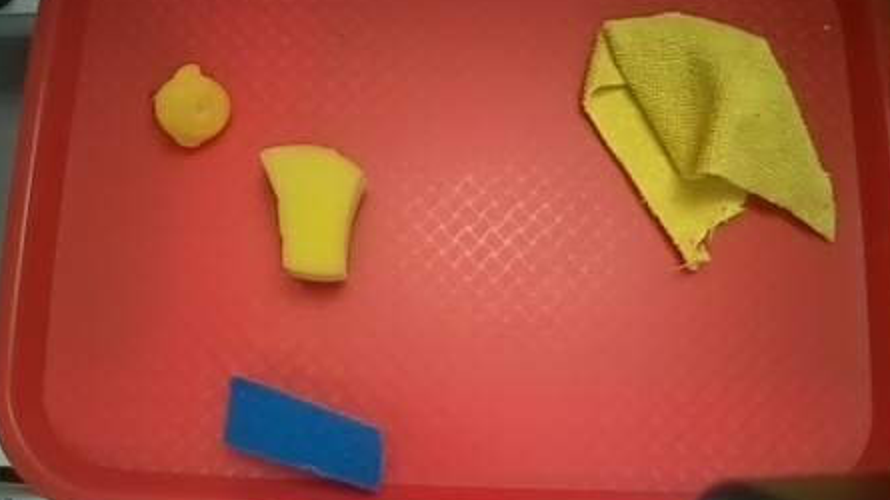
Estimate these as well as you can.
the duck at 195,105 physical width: 3 cm
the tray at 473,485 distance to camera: 29 cm
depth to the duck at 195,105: 30 cm
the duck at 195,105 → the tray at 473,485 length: 21 cm
